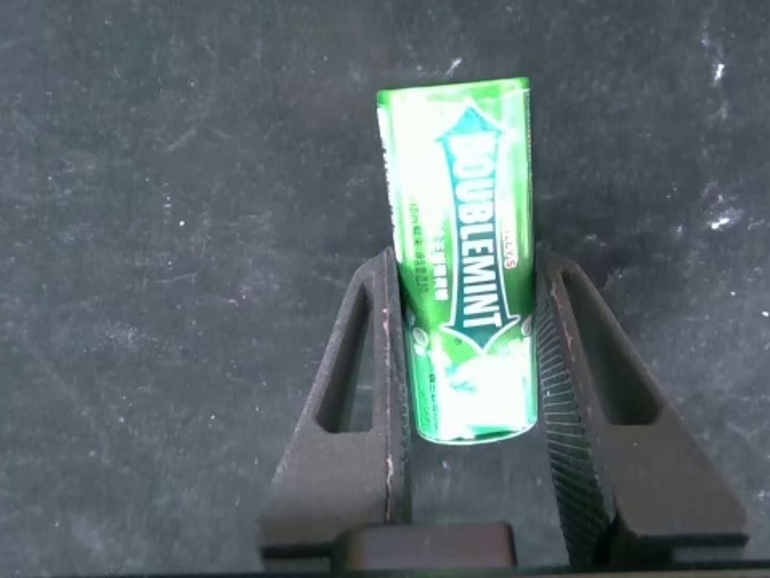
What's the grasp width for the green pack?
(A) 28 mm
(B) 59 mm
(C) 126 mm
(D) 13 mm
A
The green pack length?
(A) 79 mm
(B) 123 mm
A
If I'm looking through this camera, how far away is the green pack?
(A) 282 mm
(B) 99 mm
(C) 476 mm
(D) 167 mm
B
